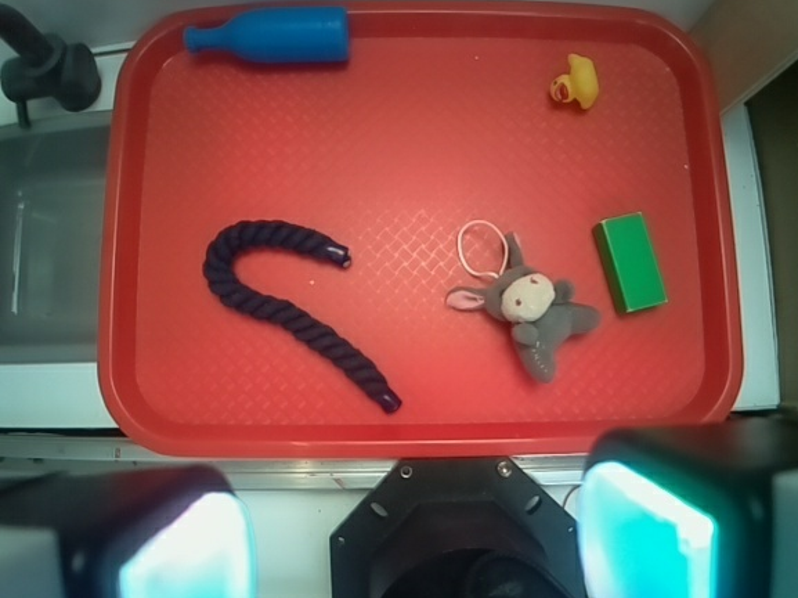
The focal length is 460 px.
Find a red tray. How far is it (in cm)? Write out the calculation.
Position in the image: (416, 121)
Edges: (106, 233), (731, 224)
Span in pixels = sqrt((731 - 106)**2 + (233 - 224)**2) = 625 px
Physical span ~ 40.9 cm
Depth = focal length * physical span / span in pixels = 460 * 40.9 / 625 = 30.1 cm
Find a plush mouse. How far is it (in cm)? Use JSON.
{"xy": [538, 312], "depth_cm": 26.1}
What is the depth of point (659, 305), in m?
0.29
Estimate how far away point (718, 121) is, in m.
0.30
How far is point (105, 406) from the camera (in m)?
0.27
